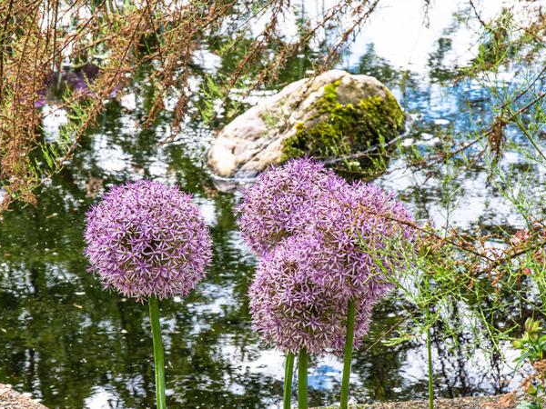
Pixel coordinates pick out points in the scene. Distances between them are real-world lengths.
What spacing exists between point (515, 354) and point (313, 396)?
1302mm

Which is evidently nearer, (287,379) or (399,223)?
(399,223)

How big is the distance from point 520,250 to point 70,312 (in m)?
3.99

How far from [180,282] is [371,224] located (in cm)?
85

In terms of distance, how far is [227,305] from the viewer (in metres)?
5.97

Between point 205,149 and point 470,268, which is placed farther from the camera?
point 205,149

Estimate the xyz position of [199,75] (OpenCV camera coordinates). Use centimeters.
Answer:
(-83, -147, 986)

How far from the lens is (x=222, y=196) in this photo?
769 cm

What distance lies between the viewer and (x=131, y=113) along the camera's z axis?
9293mm

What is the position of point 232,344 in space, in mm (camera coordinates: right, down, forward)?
(-257, 894, 5515)

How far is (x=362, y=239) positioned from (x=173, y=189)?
0.91 metres

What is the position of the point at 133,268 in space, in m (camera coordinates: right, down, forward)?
(-0.50, 0.23, 3.09)

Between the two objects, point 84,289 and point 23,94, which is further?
point 84,289

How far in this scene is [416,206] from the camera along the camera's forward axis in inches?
283

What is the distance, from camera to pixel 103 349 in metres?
5.46

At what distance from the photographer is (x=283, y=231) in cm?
306

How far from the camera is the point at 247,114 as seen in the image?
8.54 meters

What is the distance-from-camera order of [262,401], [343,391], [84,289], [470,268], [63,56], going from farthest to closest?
[84,289] → [262,401] → [63,56] → [343,391] → [470,268]

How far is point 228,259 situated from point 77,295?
1.17 metres

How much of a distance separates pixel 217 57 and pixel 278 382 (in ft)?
20.1

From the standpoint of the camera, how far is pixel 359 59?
10.3 meters

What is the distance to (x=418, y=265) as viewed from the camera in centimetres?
266

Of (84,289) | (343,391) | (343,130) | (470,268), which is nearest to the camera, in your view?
(470,268)
